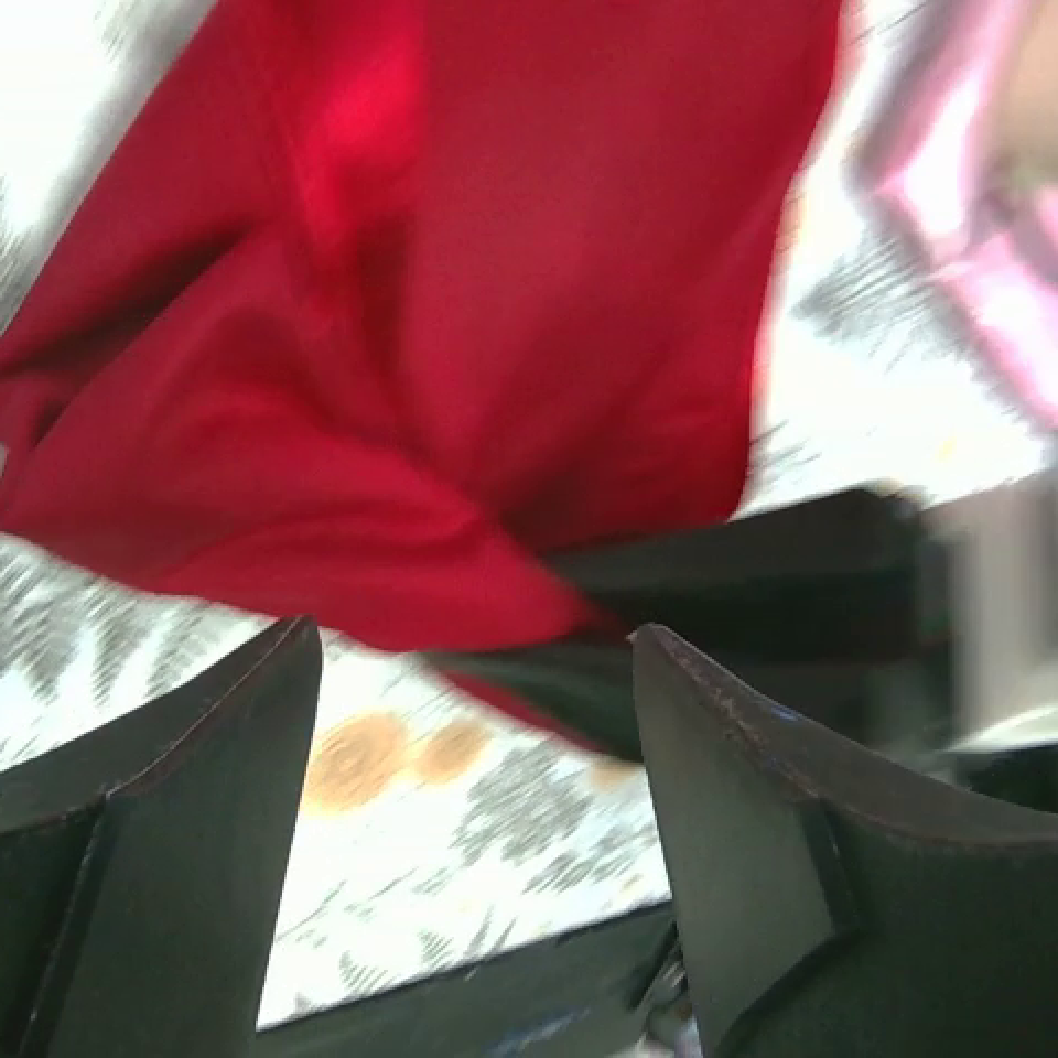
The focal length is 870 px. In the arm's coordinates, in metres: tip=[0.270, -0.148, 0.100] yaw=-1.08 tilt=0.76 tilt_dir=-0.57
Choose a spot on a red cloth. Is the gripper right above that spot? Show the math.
Red cloth: at (389, 325)
Spot straight below the gripper: (328, 531)
Gap right in the picture: about 0.034 m
Gap up in the picture: about 0.032 m
Picture right, in the arm's axes = (cos(yaw), sin(yaw)) = (cos(-1.08), sin(-1.08)) = (0.471, -0.882)
Picture up, in the arm's axes = (-sin(yaw), cos(yaw)) = (0.882, 0.471)
Move = gap right * picture right + gap up * picture up = 0.034 * (0.471, -0.882) + 0.032 * (0.882, 0.471) = (0.044, -0.015) m
Goal = tip + move = (0.270, -0.148) + (0.044, -0.015) = (0.314, -0.163) m
Distance to move = sqrt(0.044^2 + (-0.015)^2) = 0.046 m
Lined up (within 0.02 m)? 0.046 >= 0.02, so no
